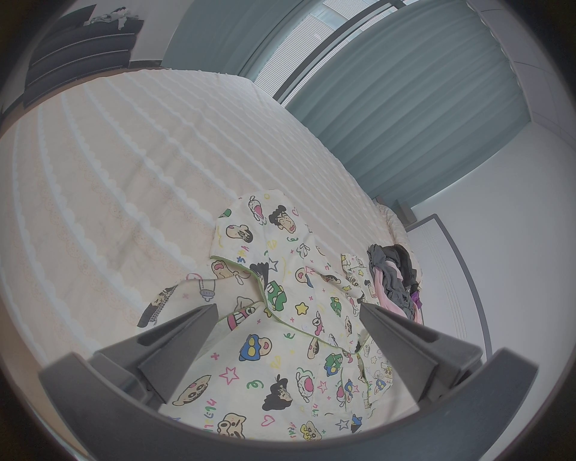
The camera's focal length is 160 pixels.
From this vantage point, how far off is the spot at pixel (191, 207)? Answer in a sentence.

That's 22.0 centimeters.

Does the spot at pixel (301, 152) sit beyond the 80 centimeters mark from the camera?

no

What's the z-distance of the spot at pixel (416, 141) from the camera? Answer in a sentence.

That's 104.6 centimeters.

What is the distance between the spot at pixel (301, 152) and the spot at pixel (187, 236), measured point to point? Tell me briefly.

Estimated: 61.2 centimeters.

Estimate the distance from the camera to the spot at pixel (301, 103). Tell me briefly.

About 114.4 centimeters from the camera.

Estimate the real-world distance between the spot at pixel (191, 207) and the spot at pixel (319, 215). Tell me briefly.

35.8 centimeters or so.

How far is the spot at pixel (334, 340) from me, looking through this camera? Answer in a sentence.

The camera is 26.3 centimeters from the spot at pixel (334, 340).

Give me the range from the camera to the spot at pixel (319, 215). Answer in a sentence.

The depth is 47.5 centimeters.

